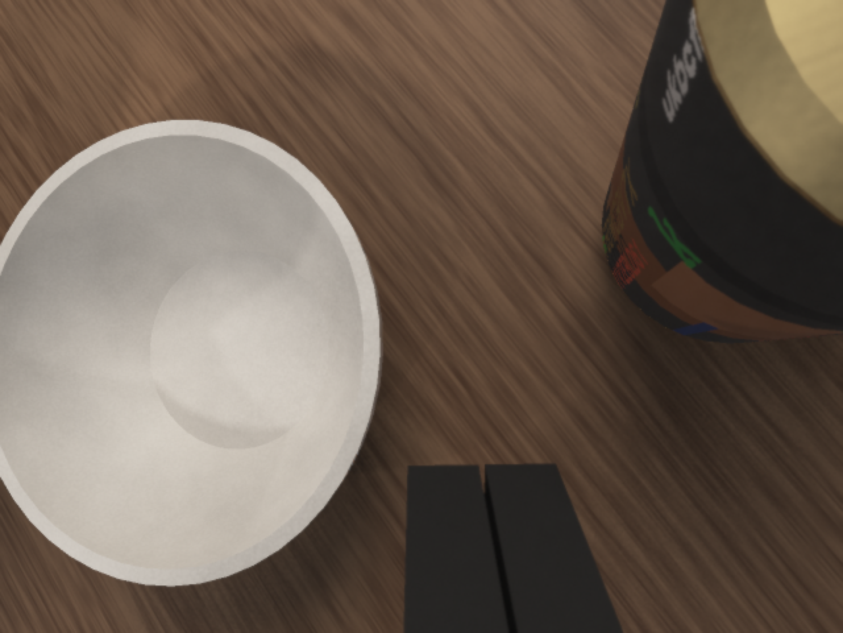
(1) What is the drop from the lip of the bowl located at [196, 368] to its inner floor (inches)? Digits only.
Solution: 1.5
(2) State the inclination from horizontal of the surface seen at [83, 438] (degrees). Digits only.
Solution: 56
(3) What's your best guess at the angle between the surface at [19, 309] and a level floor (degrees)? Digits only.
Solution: 70
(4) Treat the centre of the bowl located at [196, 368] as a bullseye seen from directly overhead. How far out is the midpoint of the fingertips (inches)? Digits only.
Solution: 3.7
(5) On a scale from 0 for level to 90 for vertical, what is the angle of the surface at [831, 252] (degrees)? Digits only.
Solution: 90
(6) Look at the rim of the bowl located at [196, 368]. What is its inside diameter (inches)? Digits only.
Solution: 4.5
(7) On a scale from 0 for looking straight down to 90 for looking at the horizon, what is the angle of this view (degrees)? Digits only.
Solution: 14
